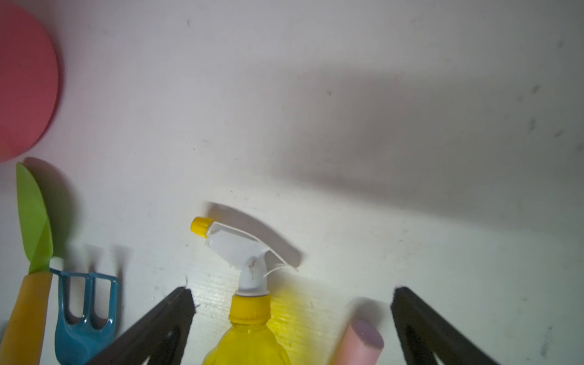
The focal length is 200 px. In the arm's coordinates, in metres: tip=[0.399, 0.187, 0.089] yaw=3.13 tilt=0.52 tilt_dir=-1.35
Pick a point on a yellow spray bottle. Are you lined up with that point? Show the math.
Yellow spray bottle: pixel (248, 344)
Spot straight below the gripper: (306, 249)
Error right in the image: about -0.039 m
Error up in the image: about -0.055 m
Image right, in the arm's axes = (cos(yaw), sin(yaw)) = (cos(3.13), sin(3.13)) = (-1.000, 0.012)
Image up, in the arm's axes = (-sin(yaw), cos(yaw)) = (-0.012, -1.000)
Move = error right * image right + error up * image up = -0.039 * (-1.000, 0.012) + (-0.055) * (-0.012, -1.000) = (0.040, 0.055) m
Goal = tip + move = (0.399, 0.187) + (0.040, 0.055) = (0.439, 0.242) m
Length of the move = sqrt(0.040^2 + 0.055^2) = 0.068 m
Lined up (within 0.02 m)? 0.068 >= 0.02, so no
